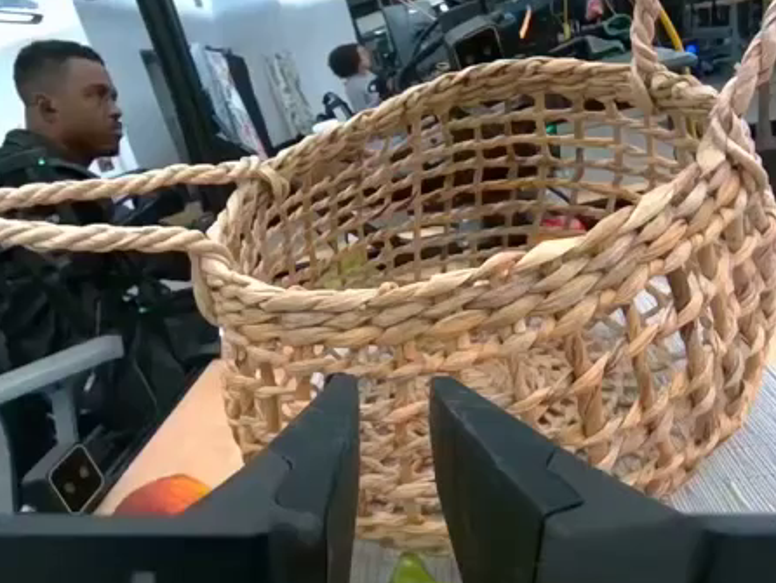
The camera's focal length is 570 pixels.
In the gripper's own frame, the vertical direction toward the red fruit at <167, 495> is down.
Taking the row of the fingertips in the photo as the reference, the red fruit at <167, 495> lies below it.
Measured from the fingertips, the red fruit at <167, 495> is 24.7 centimeters away.
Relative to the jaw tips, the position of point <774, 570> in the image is lower.
